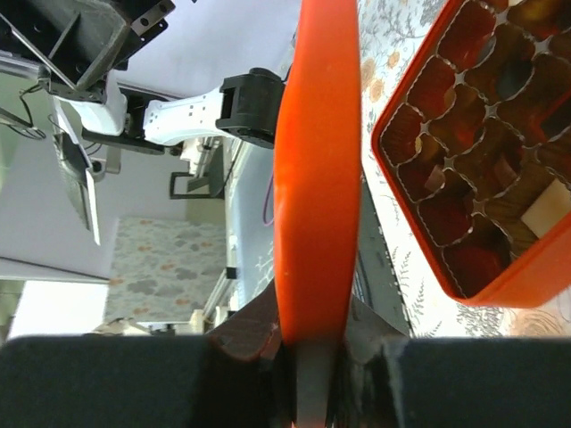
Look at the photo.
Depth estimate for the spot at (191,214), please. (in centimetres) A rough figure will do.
It's 256 cm away.
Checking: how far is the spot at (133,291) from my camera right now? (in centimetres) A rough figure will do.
About 211 cm.
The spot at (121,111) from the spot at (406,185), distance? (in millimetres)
Roughly 465 mm.
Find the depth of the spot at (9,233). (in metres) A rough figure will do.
It's about 2.13 m away.
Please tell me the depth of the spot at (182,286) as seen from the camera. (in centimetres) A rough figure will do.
The camera is 221 cm from the spot at (182,286).
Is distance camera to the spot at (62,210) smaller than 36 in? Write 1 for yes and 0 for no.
0
